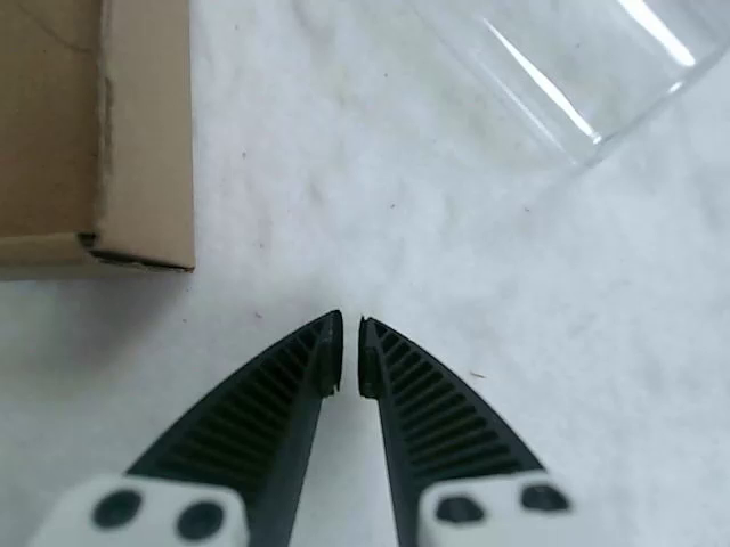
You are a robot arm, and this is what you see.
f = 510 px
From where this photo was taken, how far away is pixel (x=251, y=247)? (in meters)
Its depth is about 0.157 m.
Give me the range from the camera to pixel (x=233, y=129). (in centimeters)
16.0 cm from the camera.
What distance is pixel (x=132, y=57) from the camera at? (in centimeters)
Its depth is about 11.1 cm.
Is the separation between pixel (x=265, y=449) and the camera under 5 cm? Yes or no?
No.
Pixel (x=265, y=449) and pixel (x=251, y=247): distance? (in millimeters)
About 79 mm.
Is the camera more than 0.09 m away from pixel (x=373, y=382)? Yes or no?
Yes.
